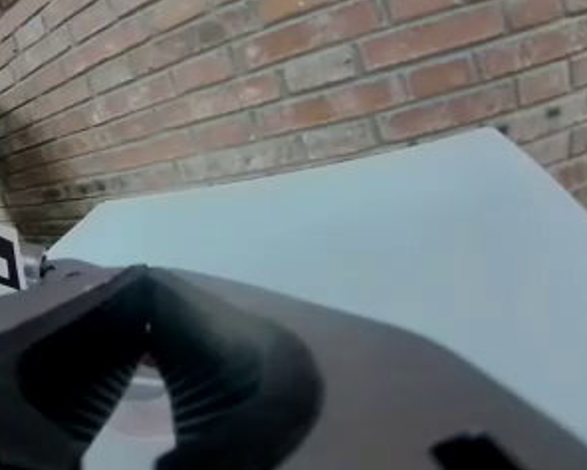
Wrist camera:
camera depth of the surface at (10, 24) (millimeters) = 326
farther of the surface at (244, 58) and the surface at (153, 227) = surface at (153, 227)
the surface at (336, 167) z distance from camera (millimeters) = 495
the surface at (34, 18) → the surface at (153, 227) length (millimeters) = 503
